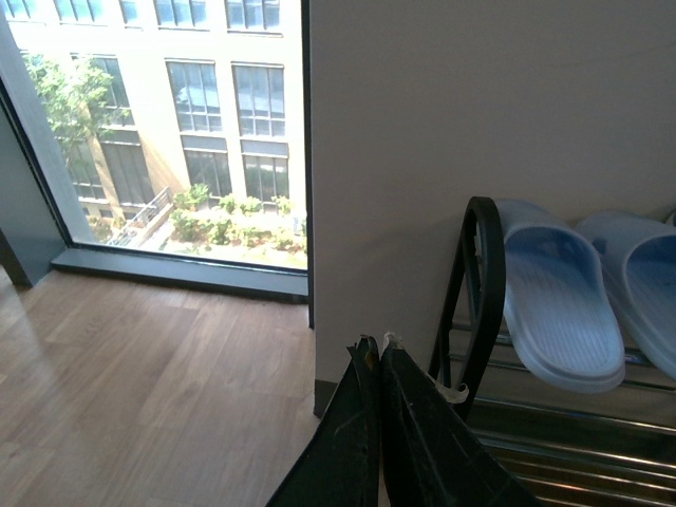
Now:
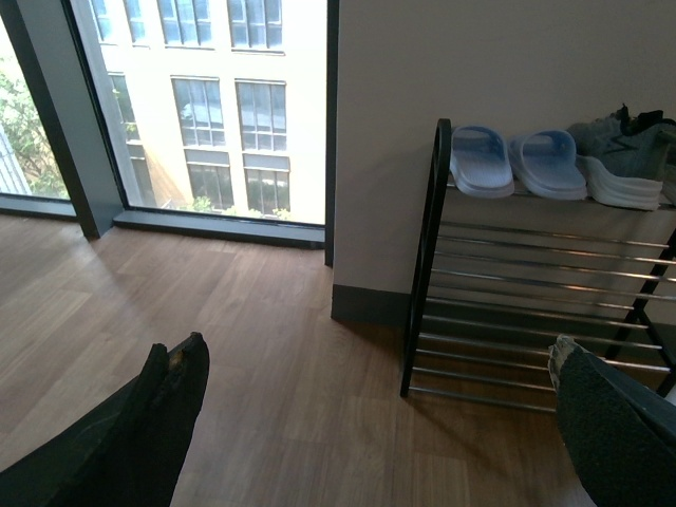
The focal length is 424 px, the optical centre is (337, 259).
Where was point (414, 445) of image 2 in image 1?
hidden
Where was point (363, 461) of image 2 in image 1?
hidden
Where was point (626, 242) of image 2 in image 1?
hidden
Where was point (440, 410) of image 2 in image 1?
hidden
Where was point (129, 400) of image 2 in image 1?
on the gripper
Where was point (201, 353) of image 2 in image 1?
on the gripper
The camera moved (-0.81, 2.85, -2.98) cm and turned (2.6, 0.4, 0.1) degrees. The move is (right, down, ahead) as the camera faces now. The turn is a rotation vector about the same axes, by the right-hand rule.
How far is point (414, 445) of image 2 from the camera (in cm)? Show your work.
Match in image 1: hidden, so can't triangulate
Depth by eye ≈ 80.6 cm
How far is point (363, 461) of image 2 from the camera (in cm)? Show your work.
Match in image 1: hidden, so can't triangulate
Depth by eye ≈ 78.2 cm
